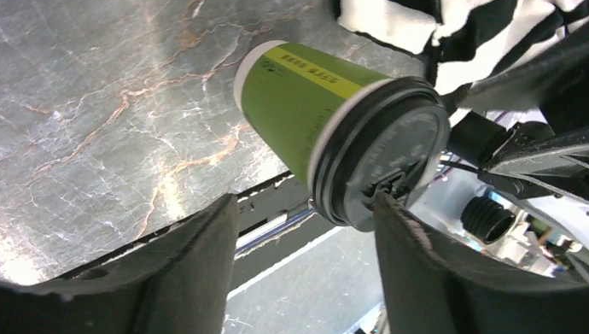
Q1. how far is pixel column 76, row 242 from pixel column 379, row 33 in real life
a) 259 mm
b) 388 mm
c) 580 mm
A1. a) 259 mm

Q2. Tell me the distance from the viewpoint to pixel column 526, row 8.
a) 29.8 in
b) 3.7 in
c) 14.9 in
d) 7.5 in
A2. c) 14.9 in

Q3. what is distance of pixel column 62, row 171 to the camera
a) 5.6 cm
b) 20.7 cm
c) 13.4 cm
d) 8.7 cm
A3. b) 20.7 cm

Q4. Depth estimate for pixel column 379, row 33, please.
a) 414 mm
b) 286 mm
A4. b) 286 mm

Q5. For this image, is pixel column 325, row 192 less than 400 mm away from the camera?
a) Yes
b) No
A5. a) Yes

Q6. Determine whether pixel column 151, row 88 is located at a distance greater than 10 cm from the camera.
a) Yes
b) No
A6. a) Yes

